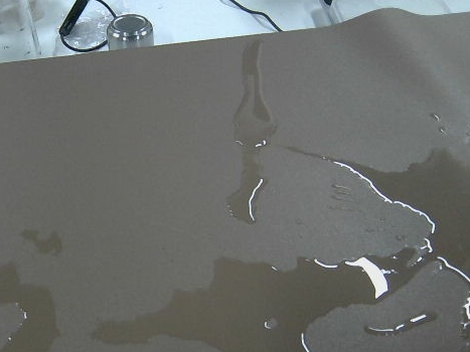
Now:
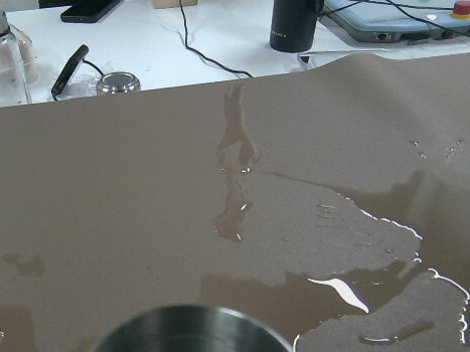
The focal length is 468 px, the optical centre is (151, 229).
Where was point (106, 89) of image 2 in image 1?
[117, 34]
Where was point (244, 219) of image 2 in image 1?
[258, 199]
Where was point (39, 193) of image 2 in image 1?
[54, 163]
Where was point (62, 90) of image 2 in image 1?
[71, 30]
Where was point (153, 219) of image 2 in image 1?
[168, 196]
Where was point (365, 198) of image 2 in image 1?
[381, 178]
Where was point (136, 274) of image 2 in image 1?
[152, 254]
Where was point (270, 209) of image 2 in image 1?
[285, 188]
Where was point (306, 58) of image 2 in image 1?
[329, 0]
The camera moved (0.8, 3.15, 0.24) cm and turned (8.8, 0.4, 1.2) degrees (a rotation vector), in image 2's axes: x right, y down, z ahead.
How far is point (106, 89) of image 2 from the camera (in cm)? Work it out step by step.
Same point in image 1: (117, 34)
Lens distortion: small
With the camera's turn undone = (117, 34) rotated by (-8.8, -0.4, -1.2) degrees = (112, 115)
Parallax in y = 115 - 89 = 26 px
Pixels from centre = 115 - 229 = -114 px
Depth = (focal length * move down - pixels from centre * move ahead) / parallax = (468 * 3.15 - (-114) * 0.24) / 26 = (1474.2 - (-27.36)) / 26 = 1501.56 / 26 = 57.8 cm
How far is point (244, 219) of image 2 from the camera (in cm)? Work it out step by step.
Same point in image 1: (258, 199)
Lens distortion: small
With the camera's turn undone = (258, 199) rotated by (-8.8, -0.4, -1.2) degrees = (255, 269)
Parallax in y = 269 - 219 = 50 px
Pixels from centre = 269 - 229 = 40 px
Depth = (focal length * move down - pixels from centre * move ahead) / parallax = (468 * 3.15 - 40 * 0.24) / 50 = (1474.2 - 9.6) / 50 = 1464.6 / 50 = 29.3 cm
